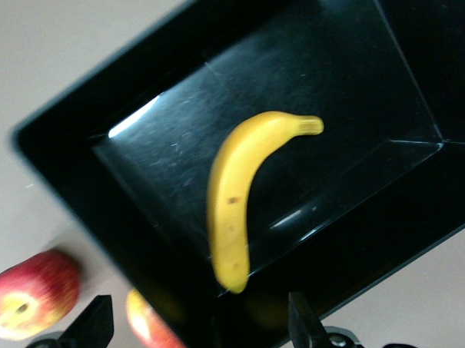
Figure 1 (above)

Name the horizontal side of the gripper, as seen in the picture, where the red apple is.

left

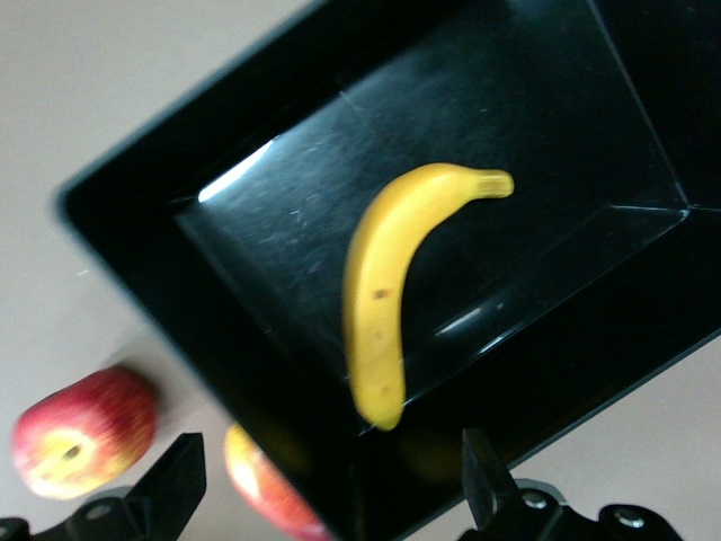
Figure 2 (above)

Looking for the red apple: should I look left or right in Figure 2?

left

